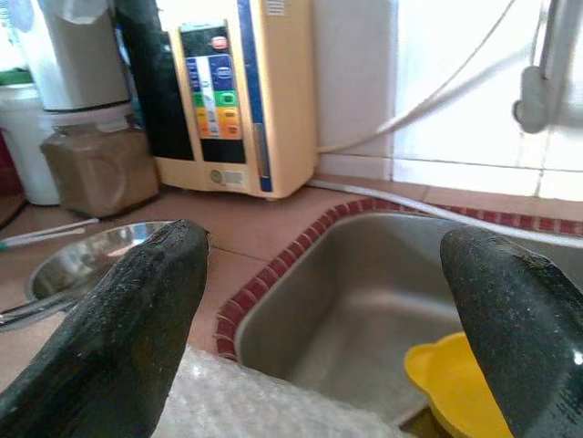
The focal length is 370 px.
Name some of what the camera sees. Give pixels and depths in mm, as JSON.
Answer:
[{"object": "sink", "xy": [364, 291], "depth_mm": 525}]

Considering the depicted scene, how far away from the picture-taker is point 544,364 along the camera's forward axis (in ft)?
0.20

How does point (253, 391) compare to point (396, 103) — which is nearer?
point (253, 391)

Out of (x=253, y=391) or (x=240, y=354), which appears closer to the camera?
(x=253, y=391)

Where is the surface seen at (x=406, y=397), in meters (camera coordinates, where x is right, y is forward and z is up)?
(0.132, 0.411, -0.210)

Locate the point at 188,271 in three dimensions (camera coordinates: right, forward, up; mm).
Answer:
(-24, 84, -13)

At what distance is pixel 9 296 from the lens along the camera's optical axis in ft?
1.19

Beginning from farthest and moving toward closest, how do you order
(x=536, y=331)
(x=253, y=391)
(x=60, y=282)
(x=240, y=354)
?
(x=60, y=282)
(x=240, y=354)
(x=253, y=391)
(x=536, y=331)

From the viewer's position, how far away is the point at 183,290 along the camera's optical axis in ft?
0.26

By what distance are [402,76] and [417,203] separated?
0.18 meters

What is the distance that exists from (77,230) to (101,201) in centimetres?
5.0

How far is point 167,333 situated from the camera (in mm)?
72

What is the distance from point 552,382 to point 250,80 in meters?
0.42

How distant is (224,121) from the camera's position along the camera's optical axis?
1.525 ft

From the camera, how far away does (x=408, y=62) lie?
0.49 meters

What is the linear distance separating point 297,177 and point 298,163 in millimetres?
19

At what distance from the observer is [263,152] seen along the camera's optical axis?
0.46 m

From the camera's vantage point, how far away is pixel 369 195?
20.31 inches
